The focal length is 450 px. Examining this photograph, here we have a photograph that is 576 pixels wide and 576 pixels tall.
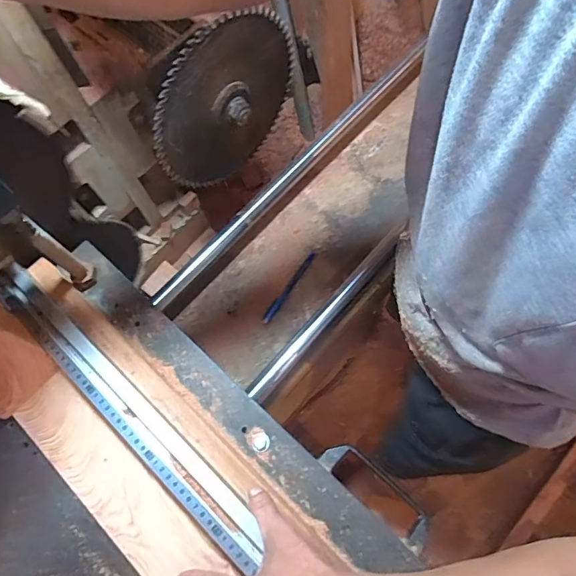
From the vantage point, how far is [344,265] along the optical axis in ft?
2.35

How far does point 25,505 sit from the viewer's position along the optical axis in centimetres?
49.3

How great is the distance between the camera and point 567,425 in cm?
47.6

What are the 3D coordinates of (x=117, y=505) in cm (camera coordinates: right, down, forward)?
(-17.9, 22.8, 47.4)

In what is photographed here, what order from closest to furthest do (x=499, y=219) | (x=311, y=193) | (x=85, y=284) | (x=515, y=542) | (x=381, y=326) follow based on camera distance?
(x=499, y=219)
(x=85, y=284)
(x=311, y=193)
(x=515, y=542)
(x=381, y=326)

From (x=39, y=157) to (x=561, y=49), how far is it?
560 millimetres

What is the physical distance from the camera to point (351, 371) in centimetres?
138.3

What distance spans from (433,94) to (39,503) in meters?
0.56

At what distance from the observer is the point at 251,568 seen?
0.42m

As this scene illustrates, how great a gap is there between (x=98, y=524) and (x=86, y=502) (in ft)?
0.09

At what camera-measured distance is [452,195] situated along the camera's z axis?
0.33 meters

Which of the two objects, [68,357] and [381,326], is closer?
[68,357]

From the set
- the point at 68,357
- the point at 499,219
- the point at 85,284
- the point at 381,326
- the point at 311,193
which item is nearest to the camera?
the point at 499,219

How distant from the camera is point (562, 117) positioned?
0.735 ft

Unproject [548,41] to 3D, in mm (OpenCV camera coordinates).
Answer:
(126, -119, 217)

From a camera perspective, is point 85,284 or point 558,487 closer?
point 85,284

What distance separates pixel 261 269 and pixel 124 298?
0.734 ft

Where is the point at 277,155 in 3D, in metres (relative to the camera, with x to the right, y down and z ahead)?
(-0.038, -0.466, 1.585)

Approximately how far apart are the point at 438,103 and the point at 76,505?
1.740 feet

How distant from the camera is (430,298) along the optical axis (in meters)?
0.43

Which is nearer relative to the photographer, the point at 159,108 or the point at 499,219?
the point at 499,219

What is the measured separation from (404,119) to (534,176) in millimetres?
616

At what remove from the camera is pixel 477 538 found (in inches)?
46.49
